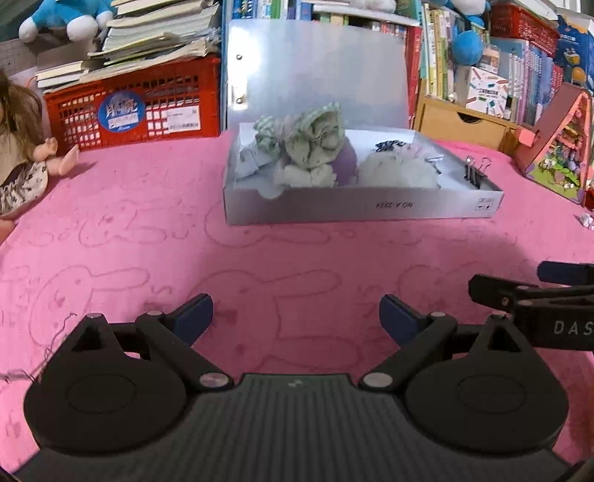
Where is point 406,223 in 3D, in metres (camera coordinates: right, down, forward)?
(0.103, -0.009, 0.249)

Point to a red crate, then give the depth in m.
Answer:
(133, 107), 0.396 m

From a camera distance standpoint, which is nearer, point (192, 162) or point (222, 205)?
point (222, 205)

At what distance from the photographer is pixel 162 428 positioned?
4.0 cm

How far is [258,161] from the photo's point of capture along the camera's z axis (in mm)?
281

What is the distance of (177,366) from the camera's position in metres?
0.064

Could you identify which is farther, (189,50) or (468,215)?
(189,50)

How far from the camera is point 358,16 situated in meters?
0.384

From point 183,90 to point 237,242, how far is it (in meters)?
0.337

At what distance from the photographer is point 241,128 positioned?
38.9 centimetres

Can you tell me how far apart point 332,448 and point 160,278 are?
17.2 cm

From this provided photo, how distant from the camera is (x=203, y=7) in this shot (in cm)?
31.7

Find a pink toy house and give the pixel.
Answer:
(557, 148)

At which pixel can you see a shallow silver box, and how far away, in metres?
(363, 210), 0.237 metres

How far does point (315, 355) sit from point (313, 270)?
0.067 metres

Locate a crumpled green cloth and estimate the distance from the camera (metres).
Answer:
(315,141), 0.254 metres

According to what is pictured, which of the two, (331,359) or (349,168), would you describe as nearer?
(331,359)

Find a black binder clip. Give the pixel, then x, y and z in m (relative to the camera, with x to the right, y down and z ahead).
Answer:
[476, 172], at (0.228, -0.077, 0.295)

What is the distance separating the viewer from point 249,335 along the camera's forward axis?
0.149 m

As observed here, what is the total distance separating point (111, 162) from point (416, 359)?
458mm

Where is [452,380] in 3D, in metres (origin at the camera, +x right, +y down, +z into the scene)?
(0.038, 0.036, 0.054)

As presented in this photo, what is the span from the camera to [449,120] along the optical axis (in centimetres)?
47.1

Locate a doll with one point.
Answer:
[18, 162]
